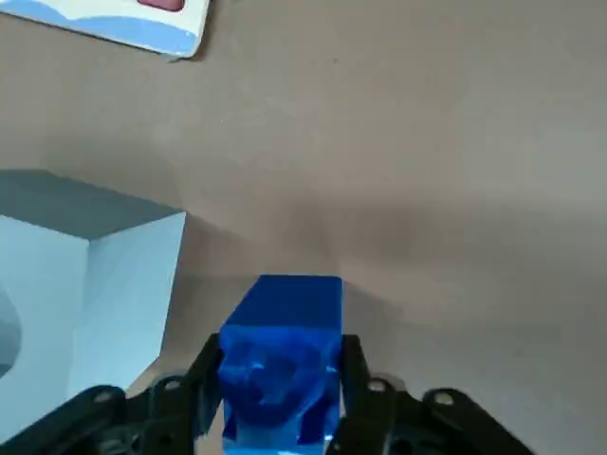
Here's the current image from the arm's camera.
[request] Which is farther away in this picture, the surface at [65, 384] or the surface at [114, 183]?
[reply] surface at [114, 183]
[request] Could you estimate how far the surface at [20, 247] is from the camera in inches? A rough figure will do.
[reply] 5
[request] How far away does the surface at [575, 218] sit from the point where this was shot in inches? A rough figure will do.
[reply] 7
[request] Relative to the camera, is the surface at [19, 228] farther off than the surface at [183, 102]?
[reply] no
[request] In the actual world, the surface at [460, 360] is how far from the surface at [183, 102] in inches? A rough figure will do.
[reply] 8
[request] 4 inches — is the surface at [460, 360] closer than that to the camera?
[reply] no
[request] How much distance lies between the surface at [575, 218] and the surface at [19, 228], point to point in inches? A rough figure will do.
[reply] 9
